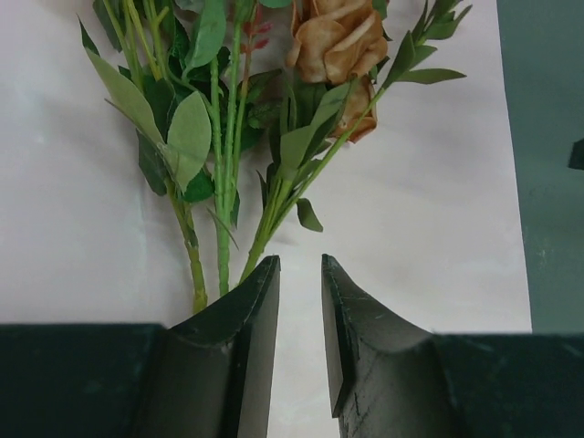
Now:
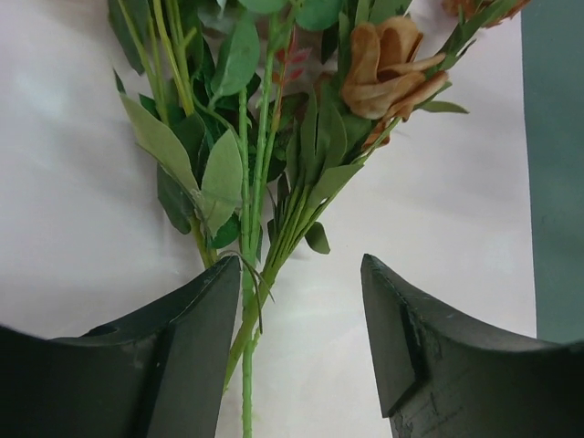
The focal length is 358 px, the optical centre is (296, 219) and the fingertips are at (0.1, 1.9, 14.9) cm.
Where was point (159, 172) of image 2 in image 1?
[139, 141]
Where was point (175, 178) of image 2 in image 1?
[145, 135]
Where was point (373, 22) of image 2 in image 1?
out of view
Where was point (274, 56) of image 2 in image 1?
[240, 28]
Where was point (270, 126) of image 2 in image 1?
[240, 94]
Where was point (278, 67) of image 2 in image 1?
[244, 38]
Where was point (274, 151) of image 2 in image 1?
[247, 118]
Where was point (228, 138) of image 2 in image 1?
[195, 99]
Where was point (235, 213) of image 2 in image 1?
[207, 174]
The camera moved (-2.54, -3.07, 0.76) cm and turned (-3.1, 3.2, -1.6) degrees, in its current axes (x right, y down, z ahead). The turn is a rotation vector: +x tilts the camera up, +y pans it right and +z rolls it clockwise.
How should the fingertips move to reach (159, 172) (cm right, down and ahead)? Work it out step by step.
Same point in image 1: (139, 141)
Lens distortion: small
Without the rotation = (139, 141) rotated by (3.1, -3.2, 1.6) degrees = (115, 113)
Parallax in y = 113 - 172 = -59 px
Pixels from centre = 113 - 219 = -106 px
Depth = (focal length · move down - pixels from centre · move ahead) / parallax = (358 · (-3.07) - (-106) · 0.76) / (-59) = (-1099.06 - (-80.56)) / (-59) = -1018.5 / (-59) = 17.3 cm
Right of the camera = (x - centre x) · depth / focal length = (159 - 296) · 17.3 / 358 = -6.6 cm
Down from the camera = (y - centre y) · depth / focal length = (172 - 219) · 17.3 / 358 = -2.3 cm
Offset = (right, down, depth) - fingertips = (-6.6, -2.3, 17.3) - (0.1, 1.9, 14.9) = (-6.7, -4.2, 2.4) cm
Between the fingers? no
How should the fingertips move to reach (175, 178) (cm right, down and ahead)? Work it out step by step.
Same point in image 1: (145, 135)
Lens distortion: small
Without the rotation = (145, 135) rotated by (3.1, -3.2, 1.6) degrees = (121, 107)
Parallax in y = 107 - 178 = -71 px
Pixels from centre = 107 - 219 = -112 px
Depth = (focal length · move down - pixels from centre · move ahead) / parallax = (358 · (-3.07) - (-112) · 0.76) / (-71) = (-1099.06 - (-85.12)) / (-71) = -1013.94 / (-71) = 14.3 cm
Right of the camera = (x - centre x) · depth / focal length = (175 - 296) · 14.3 / 358 = -4.8 cm
Down from the camera = (y - centre y) · depth / focal length = (178 - 219) · 14.3 / 358 = -1.6 cm
Offset = (right, down, depth) - fingertips = (-4.8, -1.6, 14.3) - (0.1, 1.9, 14.9) = (-4.9, -3.5, -0.6) cm
Between the fingers? no
